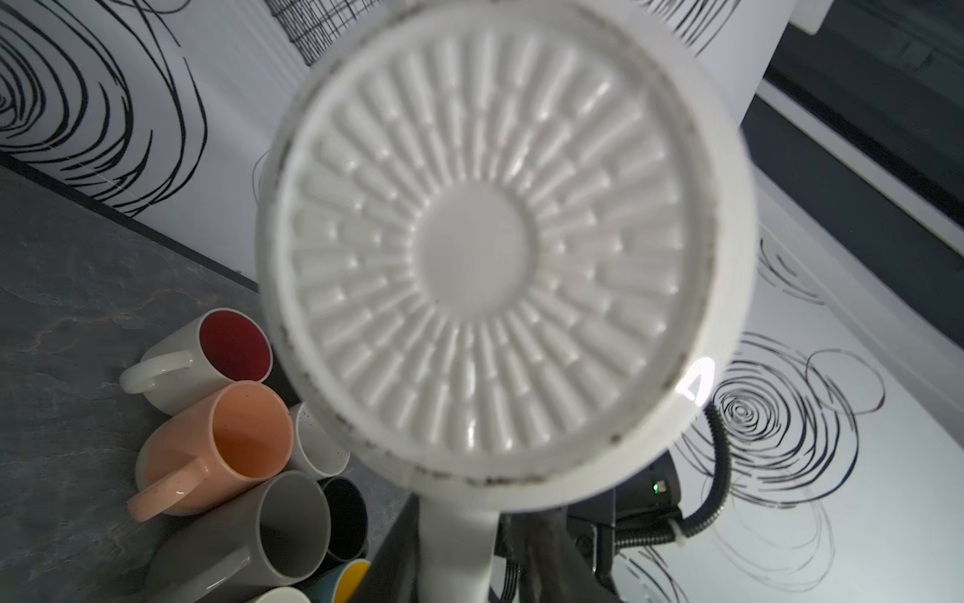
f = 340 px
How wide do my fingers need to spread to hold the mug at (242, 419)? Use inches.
3.1

